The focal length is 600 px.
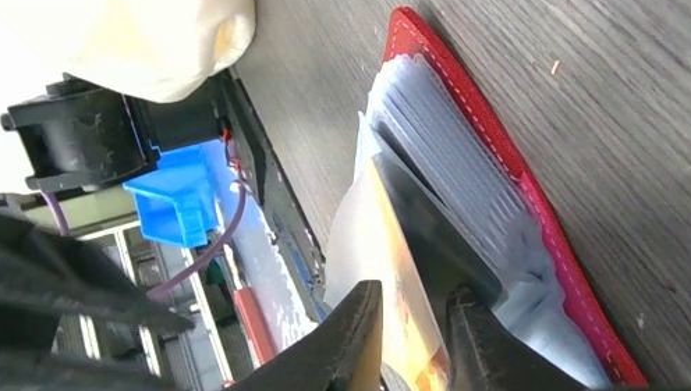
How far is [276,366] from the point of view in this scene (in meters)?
0.09

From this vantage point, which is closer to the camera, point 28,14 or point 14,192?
point 28,14

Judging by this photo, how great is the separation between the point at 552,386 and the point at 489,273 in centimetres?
5.3

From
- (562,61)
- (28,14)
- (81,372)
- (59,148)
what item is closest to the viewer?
(562,61)

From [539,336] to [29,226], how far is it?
0.20 m

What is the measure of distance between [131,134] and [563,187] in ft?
1.40

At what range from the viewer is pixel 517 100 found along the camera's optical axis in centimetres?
13.0

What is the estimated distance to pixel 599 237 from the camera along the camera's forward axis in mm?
115

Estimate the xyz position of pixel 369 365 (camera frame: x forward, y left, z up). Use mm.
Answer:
(116, -5, -33)

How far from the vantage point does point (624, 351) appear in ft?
0.38

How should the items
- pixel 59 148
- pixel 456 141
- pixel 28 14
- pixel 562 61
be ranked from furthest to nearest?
pixel 59 148, pixel 28 14, pixel 456 141, pixel 562 61

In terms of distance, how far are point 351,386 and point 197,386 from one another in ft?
13.50

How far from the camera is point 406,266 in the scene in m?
0.14

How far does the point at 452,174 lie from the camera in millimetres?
139

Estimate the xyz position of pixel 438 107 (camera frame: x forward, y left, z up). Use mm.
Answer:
(146, -23, 21)

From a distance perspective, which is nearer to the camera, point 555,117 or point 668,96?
point 668,96

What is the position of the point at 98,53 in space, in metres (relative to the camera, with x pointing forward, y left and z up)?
(0.357, 0.136, 0.079)

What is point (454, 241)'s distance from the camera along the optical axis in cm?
13.2

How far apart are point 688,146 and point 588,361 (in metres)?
0.05

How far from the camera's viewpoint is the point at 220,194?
890mm

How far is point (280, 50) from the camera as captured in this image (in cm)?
32.6

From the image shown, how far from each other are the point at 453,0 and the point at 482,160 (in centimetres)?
3.9

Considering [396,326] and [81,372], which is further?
[81,372]
